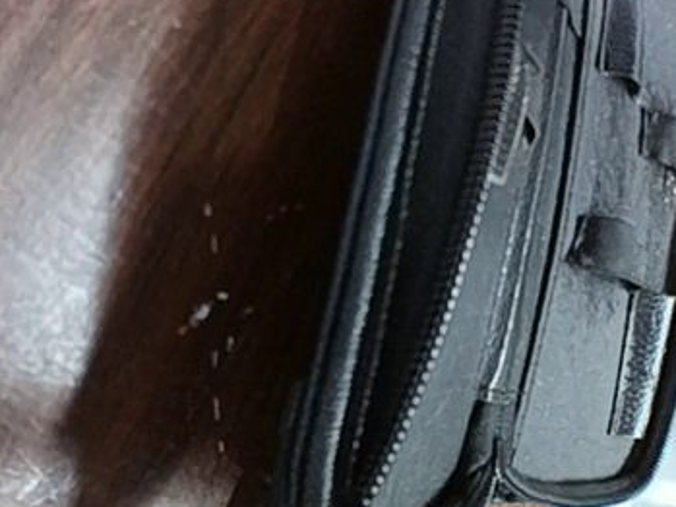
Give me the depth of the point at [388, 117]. 0.093 m.
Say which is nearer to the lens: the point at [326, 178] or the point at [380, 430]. The point at [380, 430].
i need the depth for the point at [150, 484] 0.102 m.
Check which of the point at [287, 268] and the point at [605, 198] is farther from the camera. The point at [605, 198].
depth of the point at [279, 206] 0.116 m.
